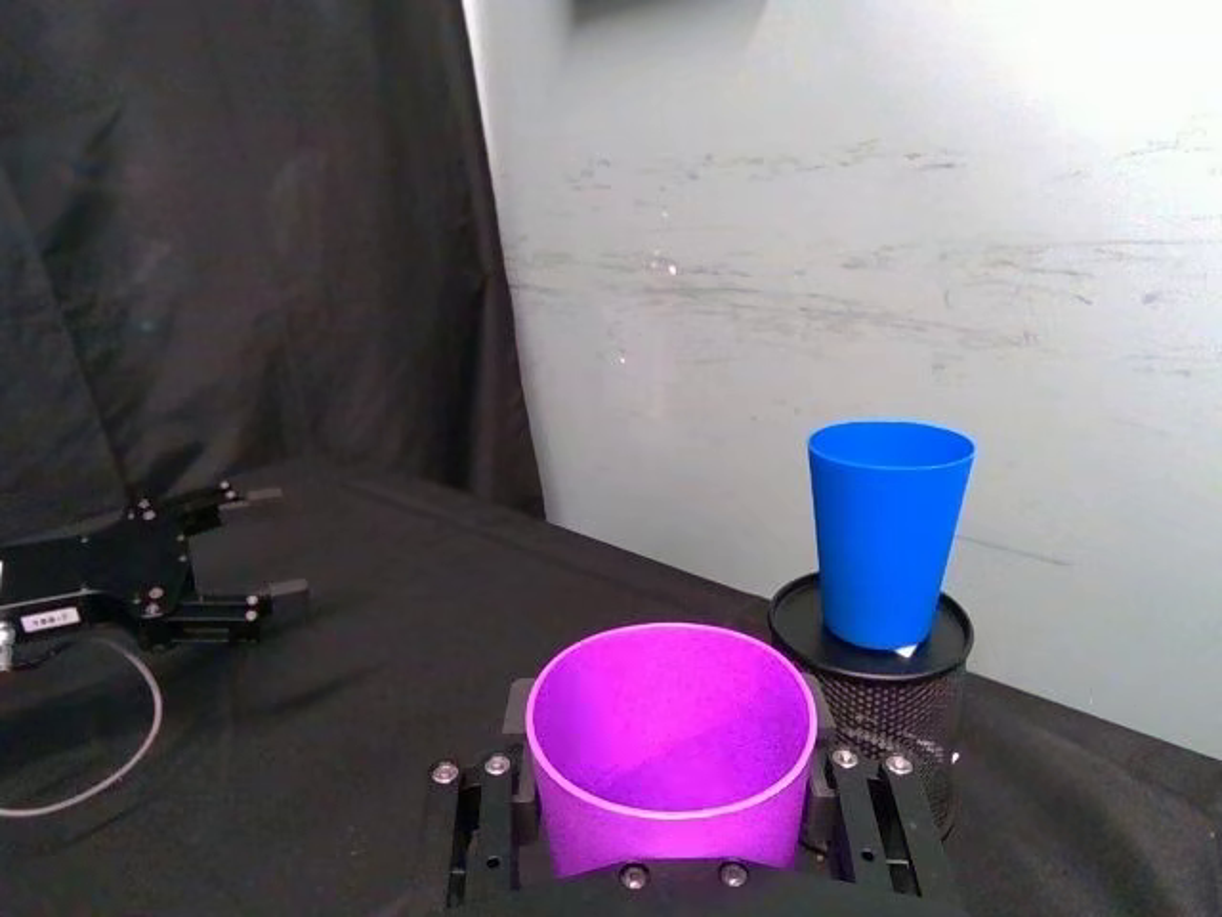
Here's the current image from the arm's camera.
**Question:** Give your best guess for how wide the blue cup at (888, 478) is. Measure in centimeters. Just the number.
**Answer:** 5.0

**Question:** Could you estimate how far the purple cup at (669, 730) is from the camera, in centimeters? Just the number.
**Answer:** 16.6

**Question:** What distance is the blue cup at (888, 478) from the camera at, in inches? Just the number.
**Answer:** 10.7

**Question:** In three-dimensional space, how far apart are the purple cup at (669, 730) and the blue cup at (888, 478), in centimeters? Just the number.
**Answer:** 14.8

